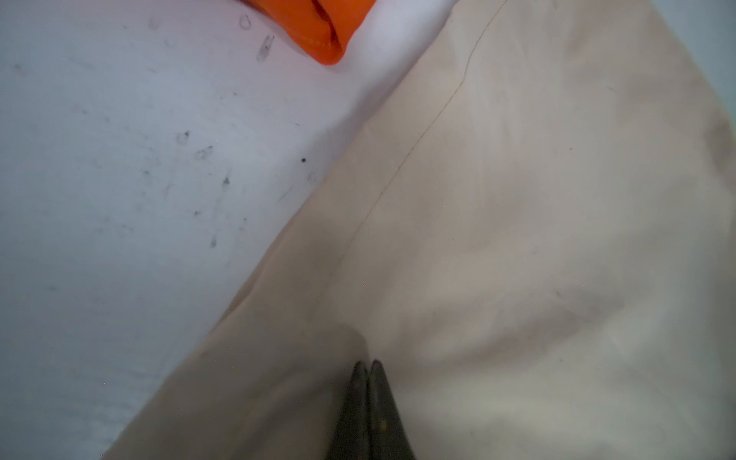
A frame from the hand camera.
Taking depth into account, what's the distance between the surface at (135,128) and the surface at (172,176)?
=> About 0.7 in.
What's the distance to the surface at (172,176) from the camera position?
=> About 3.3 in.
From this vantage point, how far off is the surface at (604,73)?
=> About 6.2 in.
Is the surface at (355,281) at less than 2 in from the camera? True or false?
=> False.
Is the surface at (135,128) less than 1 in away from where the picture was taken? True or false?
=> False.
